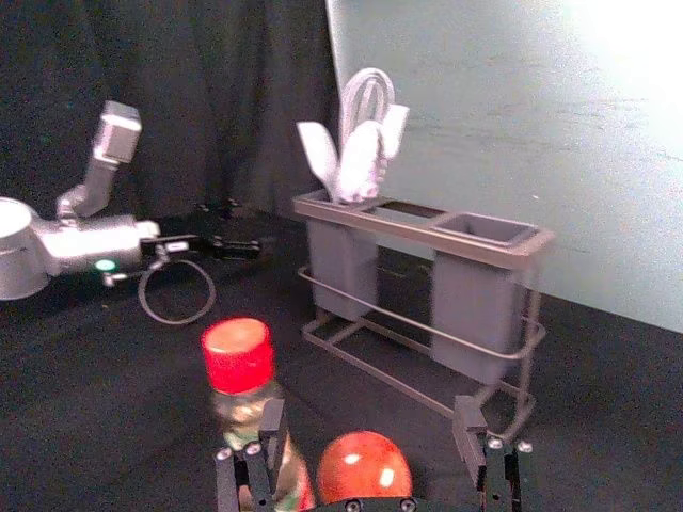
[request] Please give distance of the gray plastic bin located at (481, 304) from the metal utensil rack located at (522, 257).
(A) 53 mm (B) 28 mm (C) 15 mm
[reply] A
